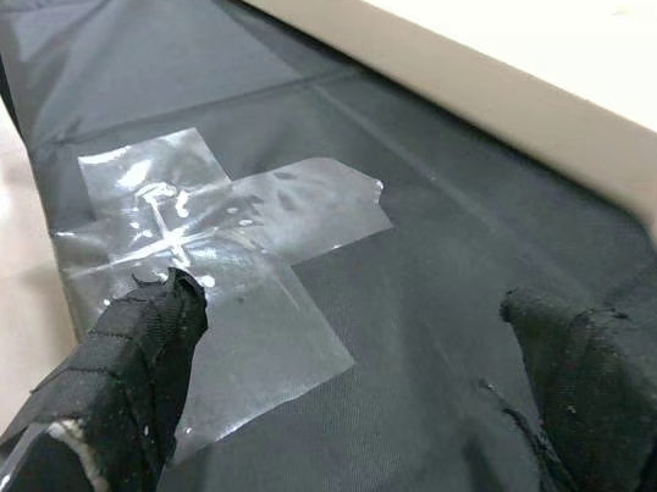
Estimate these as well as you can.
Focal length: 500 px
<question>Estimate the camera's range to the point at (445, 297). (in millimeters) Reply in plain English.</question>
<answer>Close to 161 millimetres.</answer>
<question>Range to the point at (309, 83) (millimeters)? Reply in plain English.</question>
<answer>271 millimetres, roughly.</answer>
<question>The point at (246, 330) or the point at (106, 348): which one is nearer the camera? Reply in plain English.</question>
<answer>The point at (106, 348) is closest.</answer>
<question>Along the viewing direction, how far away is the point at (354, 471) (millimeters)? Reply in plain English.</question>
<answer>I'd say 122 millimetres.</answer>
<question>the point at (331, 454) or the point at (434, 287) nearer to camera
Reply in plain English.</question>
<answer>Should be the point at (331, 454).</answer>
<question>The point at (106, 348) is how far from the point at (309, 83) (millimeters)? Reply in plain English.</question>
<answer>Somewhere around 226 millimetres.</answer>
